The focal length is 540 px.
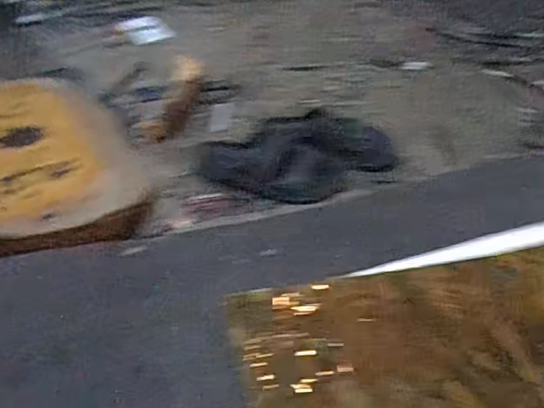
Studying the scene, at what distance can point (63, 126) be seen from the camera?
0.974m

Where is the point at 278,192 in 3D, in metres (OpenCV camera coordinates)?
(0.013, -0.021, 1.025)

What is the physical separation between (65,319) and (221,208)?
12.94 inches

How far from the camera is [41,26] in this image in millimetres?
1426

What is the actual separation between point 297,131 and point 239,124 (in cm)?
11.7

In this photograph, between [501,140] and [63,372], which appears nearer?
[63,372]

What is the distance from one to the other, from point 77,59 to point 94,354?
882mm

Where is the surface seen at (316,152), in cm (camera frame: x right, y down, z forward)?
(8.8, -10.0, 106.0)

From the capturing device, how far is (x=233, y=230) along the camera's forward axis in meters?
0.961

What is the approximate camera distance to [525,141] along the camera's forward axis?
1114mm

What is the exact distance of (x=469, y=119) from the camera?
1176 mm

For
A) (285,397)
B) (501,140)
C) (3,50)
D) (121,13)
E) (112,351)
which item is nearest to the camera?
(285,397)

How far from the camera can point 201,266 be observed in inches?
35.32

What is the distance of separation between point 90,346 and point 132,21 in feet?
3.359

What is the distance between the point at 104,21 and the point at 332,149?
804mm

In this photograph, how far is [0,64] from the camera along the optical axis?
4.186 feet

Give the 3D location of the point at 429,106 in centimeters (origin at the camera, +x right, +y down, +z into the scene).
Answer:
(35.8, -22.2, 122.0)

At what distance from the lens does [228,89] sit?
1256 mm

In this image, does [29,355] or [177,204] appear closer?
[29,355]

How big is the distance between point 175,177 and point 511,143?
70.2 centimetres

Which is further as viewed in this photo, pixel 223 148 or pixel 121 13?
pixel 121 13

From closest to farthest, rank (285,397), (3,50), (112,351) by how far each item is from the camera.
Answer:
1. (285,397)
2. (112,351)
3. (3,50)

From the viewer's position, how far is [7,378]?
0.658 metres
